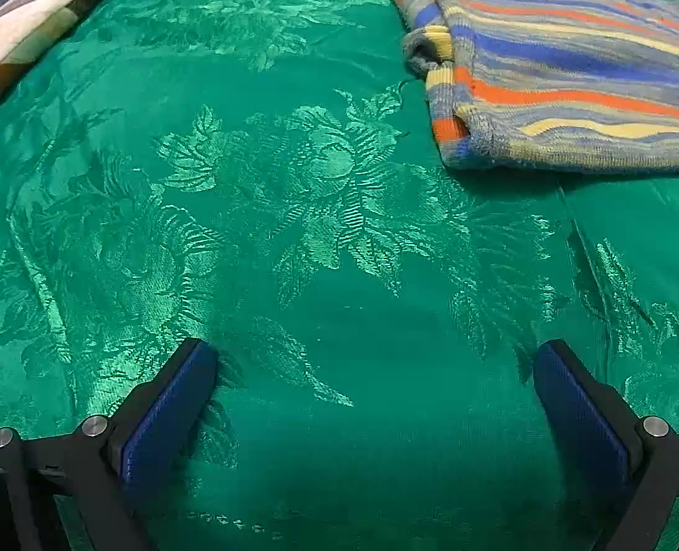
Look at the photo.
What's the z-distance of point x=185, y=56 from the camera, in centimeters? 17.4 centimeters.
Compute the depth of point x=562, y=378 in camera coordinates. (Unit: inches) 3.1 inches.
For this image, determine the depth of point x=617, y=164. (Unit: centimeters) 10.7 centimeters.
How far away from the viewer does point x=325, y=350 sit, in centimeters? 10.1 centimeters.
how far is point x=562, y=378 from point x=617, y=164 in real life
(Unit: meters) 0.084 meters.
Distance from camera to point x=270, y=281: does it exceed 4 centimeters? Yes.
